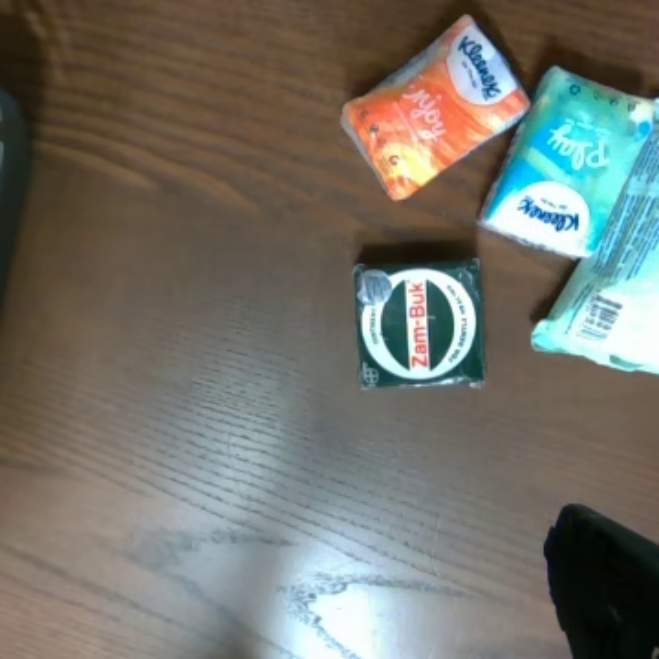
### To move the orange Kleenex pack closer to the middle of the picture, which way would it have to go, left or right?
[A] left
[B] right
[A]

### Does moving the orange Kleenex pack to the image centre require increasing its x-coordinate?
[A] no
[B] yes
[A]

